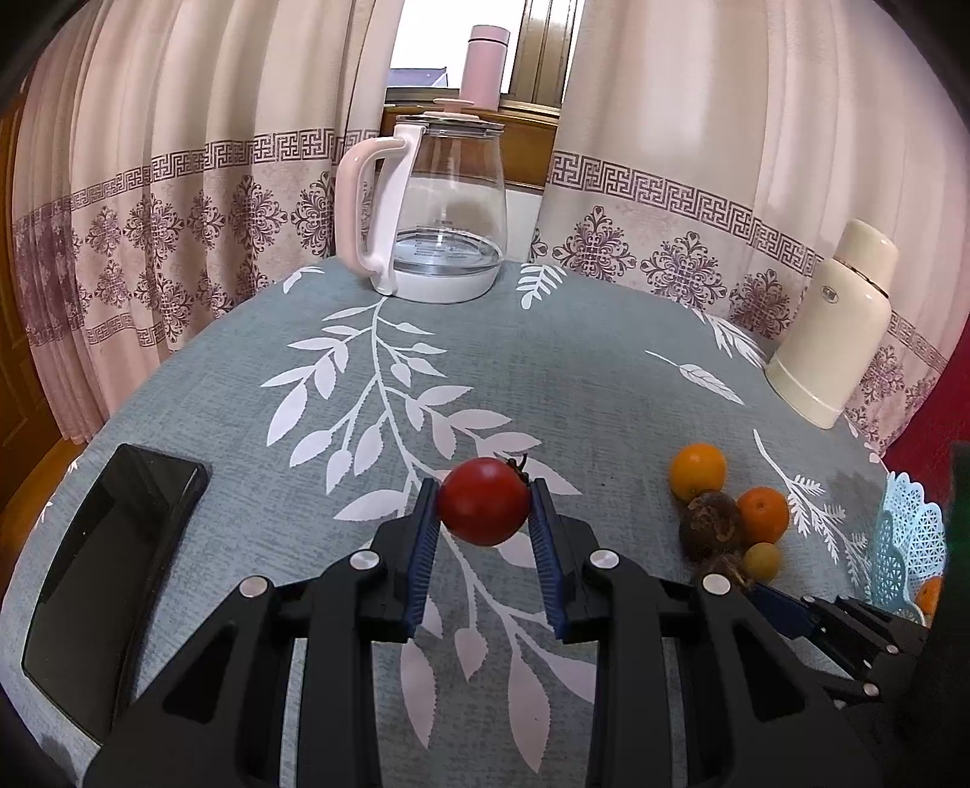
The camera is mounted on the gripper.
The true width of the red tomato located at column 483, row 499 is 0.029 m.
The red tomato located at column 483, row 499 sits 0.109 m from the camera.
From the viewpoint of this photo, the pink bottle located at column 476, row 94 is 0.431 m away.
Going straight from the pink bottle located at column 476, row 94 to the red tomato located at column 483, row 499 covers 0.590 m.
